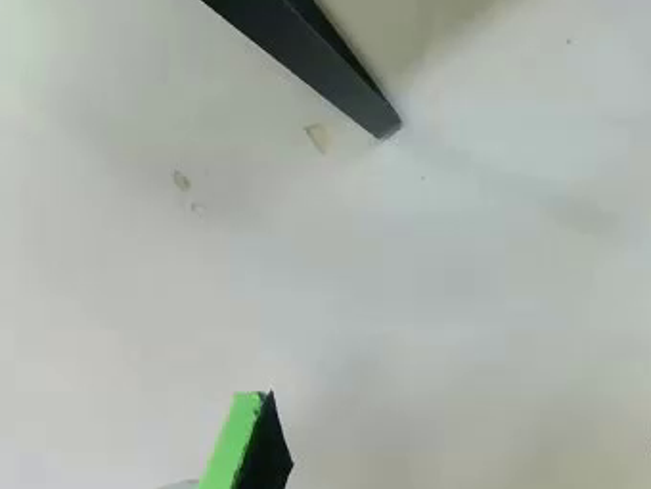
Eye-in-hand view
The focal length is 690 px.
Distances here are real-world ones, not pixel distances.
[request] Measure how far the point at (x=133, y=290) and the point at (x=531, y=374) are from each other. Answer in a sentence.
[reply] My estimate is 6.4 inches.
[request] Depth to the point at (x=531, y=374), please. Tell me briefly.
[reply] Somewhere near 9.2 inches.
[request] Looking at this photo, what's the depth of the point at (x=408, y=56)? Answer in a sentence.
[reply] It's 9.9 inches away.
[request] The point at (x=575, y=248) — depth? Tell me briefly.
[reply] Depth: 9.0 inches.
